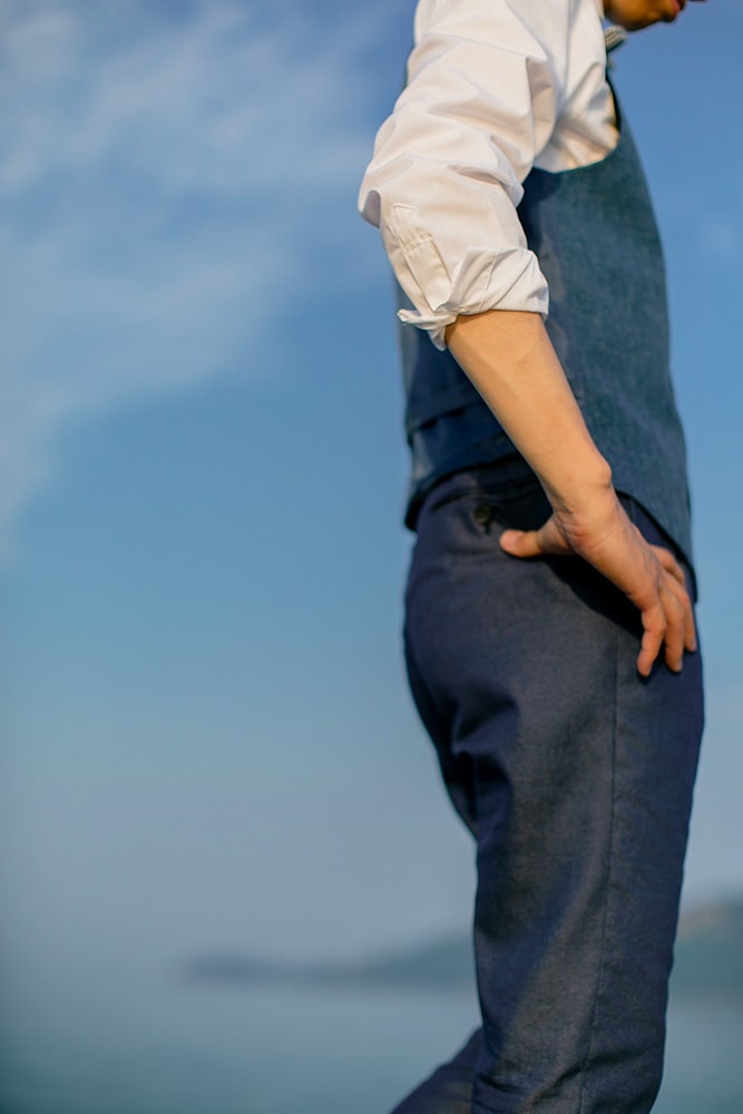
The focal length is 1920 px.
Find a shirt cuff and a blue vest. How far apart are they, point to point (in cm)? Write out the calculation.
Shirt cuff: pixel (479, 290), depth ≈ 168.2 cm
Blue vest: pixel (584, 338), depth ≈ 184.3 cm
Offset in the image plane ≈ 11.2 cm
Depth offset = 184.3 - 168.2 = 16.1 cm
Straight-line distance = √(offset in the image plane² + depth offset²) = √(11.2² + 16.1²) = 19.6 cm
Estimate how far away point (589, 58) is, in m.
1.837
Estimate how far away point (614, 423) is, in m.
1.830
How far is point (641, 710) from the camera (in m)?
1.753
